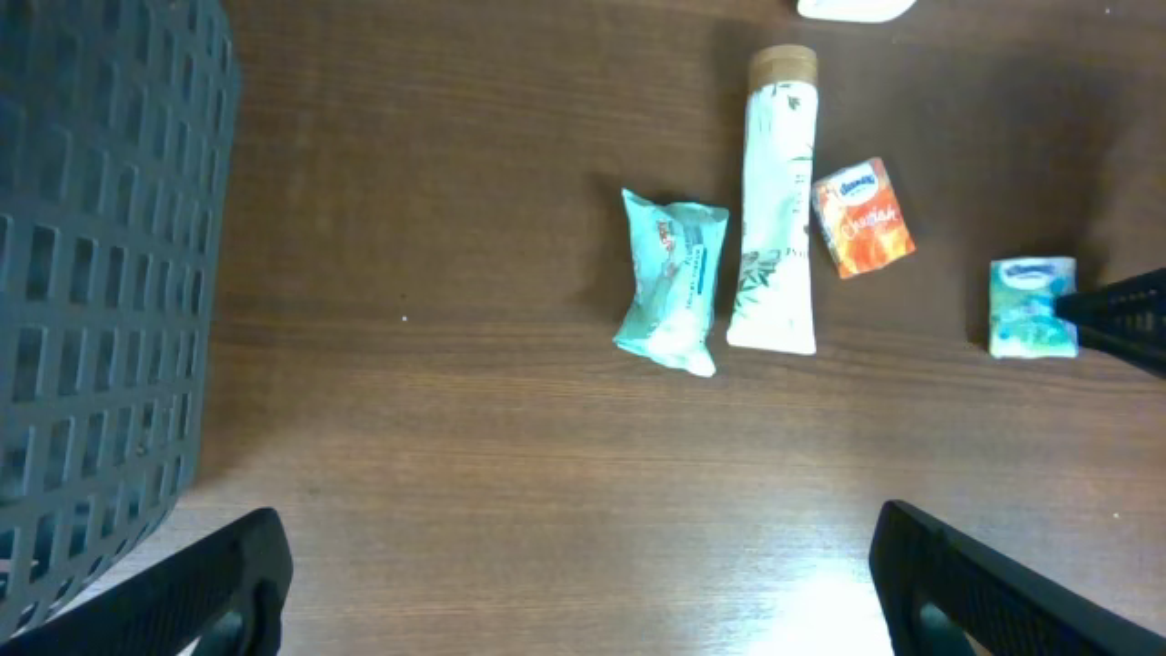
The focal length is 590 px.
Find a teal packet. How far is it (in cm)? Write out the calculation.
Location: (678, 230)
Endpoints: (662, 363), (675, 205)
Apparent size = sqrt((675 - 662)^2 + (363 - 205)^2) = 159 px
True size ≈ 10.8 cm
Depth = focal length * true size / apparent size = 590 * 10.8 / 159 = 40.1 cm
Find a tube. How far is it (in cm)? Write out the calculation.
Location: (771, 327)
Endpoints: (771, 350), (773, 48)
Apparent size = sqrt((773 - 771)^2 + (350 - 48)^2) = 302 px
True size ≈ 21.1 cm
Depth = focal length * true size / apparent size = 590 * 21.1 / 302 = 41.2 cm
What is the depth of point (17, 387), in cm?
20.3
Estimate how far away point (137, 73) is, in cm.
25.6
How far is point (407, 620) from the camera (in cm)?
40.2
